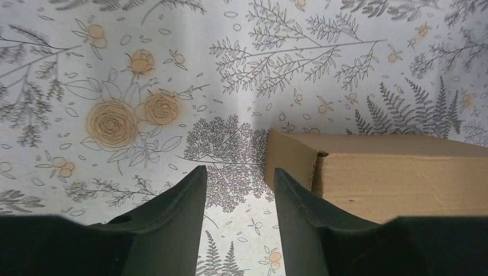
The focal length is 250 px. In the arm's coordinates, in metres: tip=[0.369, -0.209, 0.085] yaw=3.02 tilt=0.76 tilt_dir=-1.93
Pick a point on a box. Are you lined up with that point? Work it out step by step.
Box: at (388, 176)
Spot straight below the gripper: (224, 150)
Error right in the picture ≈ 0.087 m
Error up in the picture ≈ -0.003 m
Picture right, in the arm's axes = (cos(yaw), sin(yaw)) = (cos(3.02), sin(3.02)) = (-0.993, 0.121)
Picture up, in the arm's axes = (-sin(yaw), cos(yaw)) = (-0.121, -0.993)
Move = error right · picture right + error up · picture up = 0.087 · (-0.993, 0.121) + (-0.003) · (-0.121, -0.993) = (-0.086, 0.014) m
Goal = tip + move = (0.369, -0.209) + (-0.086, 0.014) = (0.283, -0.195) m
Length of the move = √((-0.086)² + 0.014²) = 0.087 m
Lined up (within 0.02 m)? 0.087 ≥ 0.02, so no
